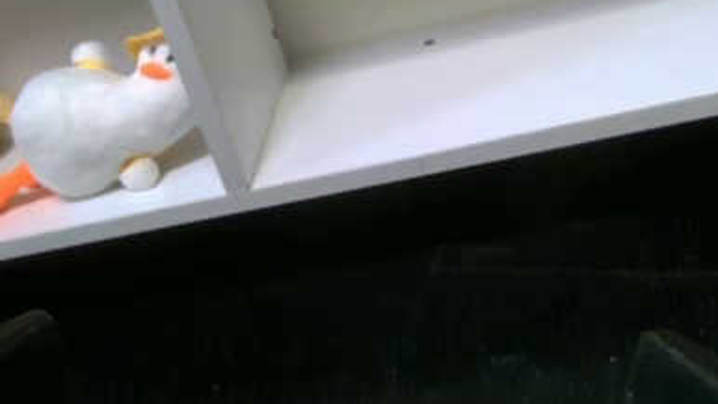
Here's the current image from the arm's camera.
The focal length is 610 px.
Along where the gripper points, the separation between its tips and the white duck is 226 mm.
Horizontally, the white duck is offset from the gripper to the left.
